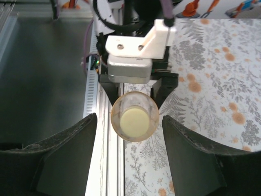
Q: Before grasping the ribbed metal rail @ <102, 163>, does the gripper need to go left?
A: yes
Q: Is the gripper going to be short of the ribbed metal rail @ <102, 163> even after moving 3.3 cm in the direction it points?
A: yes
